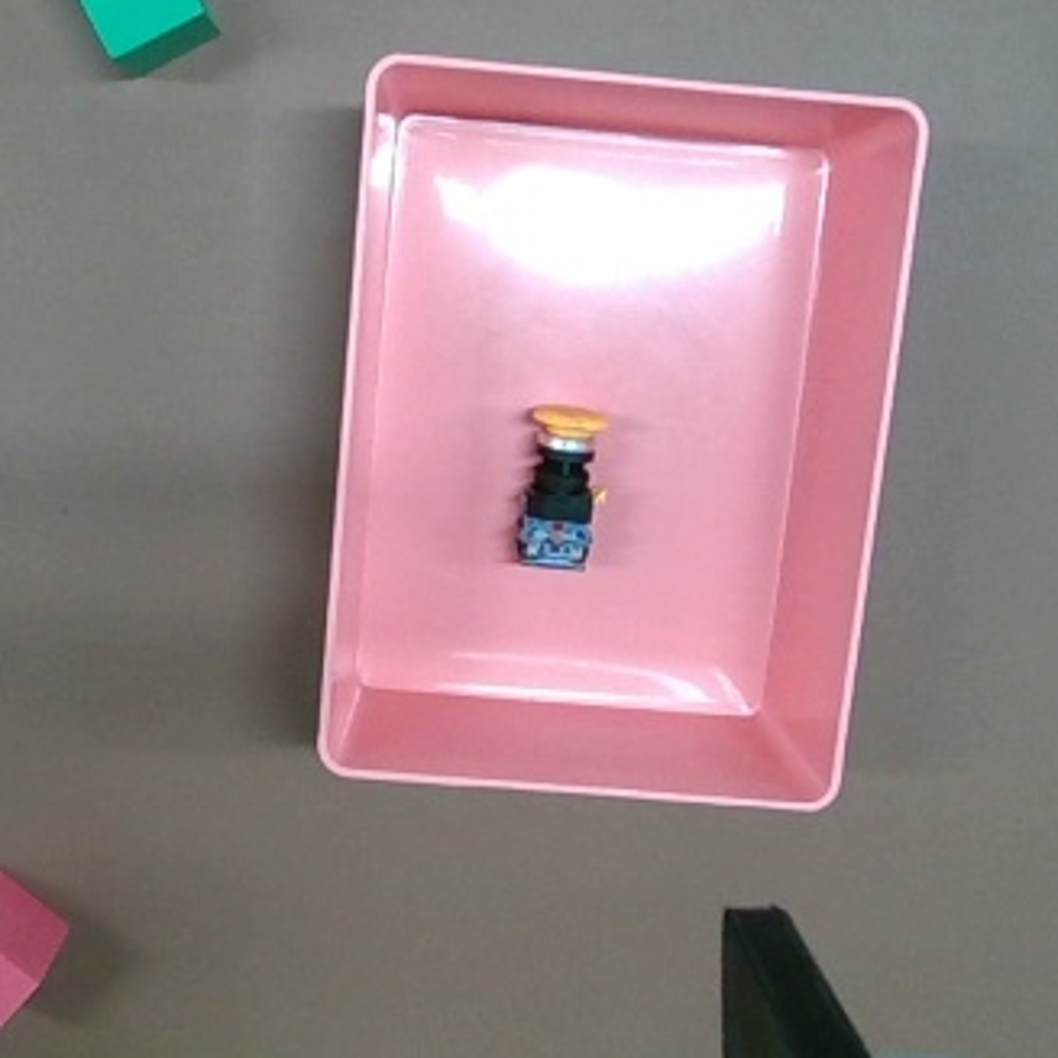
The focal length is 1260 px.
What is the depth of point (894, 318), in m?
0.555
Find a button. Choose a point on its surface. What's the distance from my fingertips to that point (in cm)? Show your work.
Where the fingertips would meet: pixel (355, 930), depth ≈ 16.4 cm
Button: pixel (561, 490), depth ≈ 62.4 cm
Ahead = object depth - fingertip depth = 62.4 - 16.4 = 46.0 cm
Right of the fingertips ≈ 7.2 cm
Down from the fingertips ≈ -5.2 cm
Total distance = √(ahead² + right² + down²) = √(46.0² + 7.2² + (-5.2)²) = 46.8 cm
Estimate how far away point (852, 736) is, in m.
0.676
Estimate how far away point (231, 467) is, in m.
0.654
